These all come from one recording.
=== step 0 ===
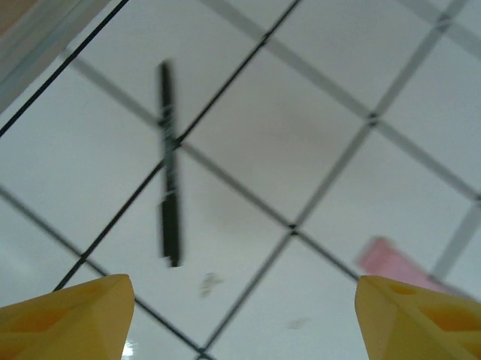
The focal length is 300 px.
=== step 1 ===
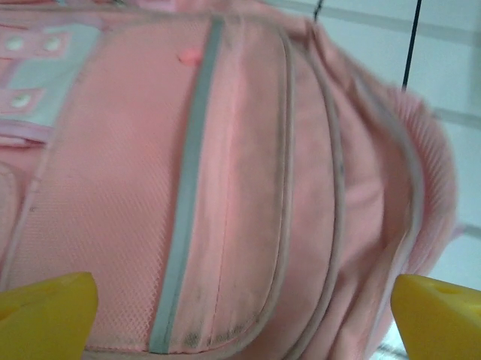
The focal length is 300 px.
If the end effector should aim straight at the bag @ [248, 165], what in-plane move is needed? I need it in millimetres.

3 to the right, 11 up

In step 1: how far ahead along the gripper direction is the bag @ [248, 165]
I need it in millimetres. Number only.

73

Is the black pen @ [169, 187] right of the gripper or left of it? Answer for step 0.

left

